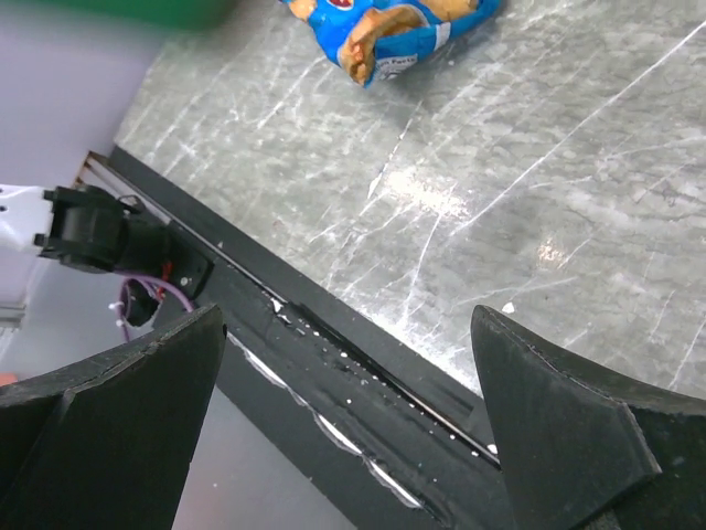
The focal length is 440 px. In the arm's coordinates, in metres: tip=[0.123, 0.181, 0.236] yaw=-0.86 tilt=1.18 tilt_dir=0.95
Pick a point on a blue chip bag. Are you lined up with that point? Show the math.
Blue chip bag: pixel (373, 39)
Spot straight below the gripper: (503, 346)
Error right in the image ≈ -0.073 m
Error up in the image ≈ 0.261 m
Image right, in the arm's axes = (cos(yaw), sin(yaw)) = (cos(-0.86), sin(-0.86)) = (0.652, -0.758)
Image up, in the arm's axes = (-sin(yaw), cos(yaw)) = (0.758, 0.652)
Move = error right × image right + error up × image up = -0.073 × (0.652, -0.758) + 0.261 × (0.758, 0.652) = (0.150, 0.226) m
Goal = tip + move = (0.123, 0.181) + (0.150, 0.226) = (0.273, 0.407) m
Distance to move = √(0.150² + 0.226²) = 0.271 m
Lined up (within 0.02 m)? 0.271 ≥ 0.02, so no
